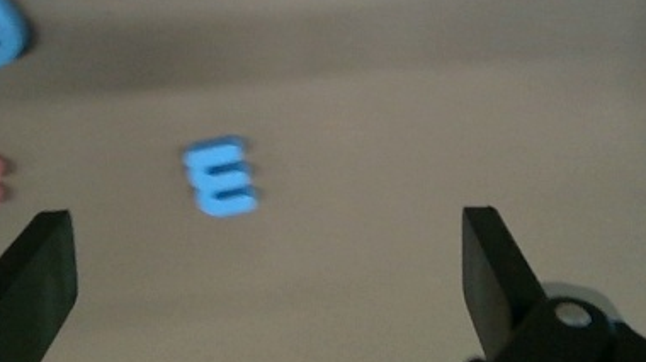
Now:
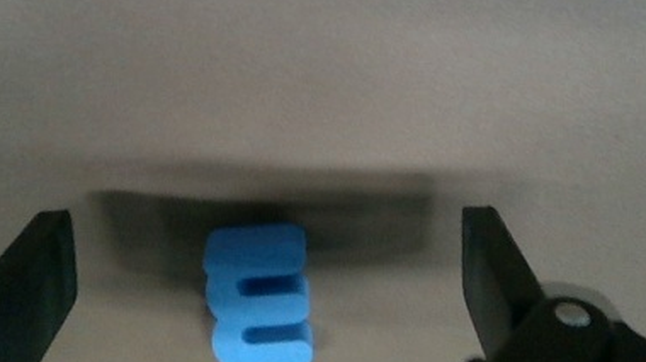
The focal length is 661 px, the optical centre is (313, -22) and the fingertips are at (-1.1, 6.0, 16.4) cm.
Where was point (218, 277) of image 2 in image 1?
[194, 167]
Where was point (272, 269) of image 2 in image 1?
[224, 160]
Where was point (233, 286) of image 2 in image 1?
[203, 171]
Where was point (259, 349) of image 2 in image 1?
[223, 202]
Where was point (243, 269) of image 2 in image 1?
[207, 161]
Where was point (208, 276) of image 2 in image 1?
[188, 167]
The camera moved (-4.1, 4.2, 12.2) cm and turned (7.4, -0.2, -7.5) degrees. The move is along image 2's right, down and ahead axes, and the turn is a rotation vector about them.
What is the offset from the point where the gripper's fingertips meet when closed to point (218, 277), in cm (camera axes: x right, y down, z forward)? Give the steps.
Same point in image 1: (194, 167)
Lens distortion: small
Without the rotation = (194, 167) rotated by (-7.4, 0.2, 7.5) degrees = (161, 245)
Disparity in x = 161 − 218 = -57 px
Pixels from centre = 161 − 313 = -152 px
Depth = (focal length × move right − pixels from centre × move ahead) ÷ disparity = (661 × (-4.1) − (-152) × 12.2) ÷ (-57) = (-2710.1 − (-1854.4)) ÷ (-57) = -855.7 ÷ (-57) = 15.0 cm
Right of the camera = (x − centre x) × depth ÷ focal length = (218 − 313) × 15.0 ÷ 661 = -2.2 cm
Down from the camera = (y − centre y) × depth ÷ focal length = (277 − (-22)) × 15.0 ÷ 661 = 6.8 cm
Offset = (right, down, depth) − fingertips = (-2.2, 6.8, 15.0) − (-1.1, 6.0, 16.4) = (-1.1, 0.8, -1.4) cm
Between the fingers? yes
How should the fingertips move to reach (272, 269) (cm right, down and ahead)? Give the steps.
Same point in image 1: (224, 160)
Lens distortion: small
Without the rotation = (224, 160) rotated by (-7.4, 0.2, 7.5) degrees = (193, 241)
Disparity in x = 193 − 272 = -79 px
Pixels from centre = 193 − 313 = -120 px
Depth = (focal length × move right − pixels from centre × move ahead) ÷ disparity = (661 × (-4.1) − (-120) × 12.2) ÷ (-79) = (-2710.1 − (-1464)) ÷ (-79) = -1246.1 ÷ (-79) = 15.8 cm
Right of the camera = (x − centre x) × depth ÷ focal length = (272 − 313) × 15.8 ÷ 661 = -1.0 cm
Down from the camera = (y − centre y) × depth ÷ focal length = (269 − (-22)) × 15.8 ÷ 661 = 7.0 cm
Offset = (right, down, depth) − fingertips = (-1.0, 7.0, 15.8) − (-1.1, 6.0, 16.4) = (0.1, 1.0, -0.6) cm
Between the fingers? yes
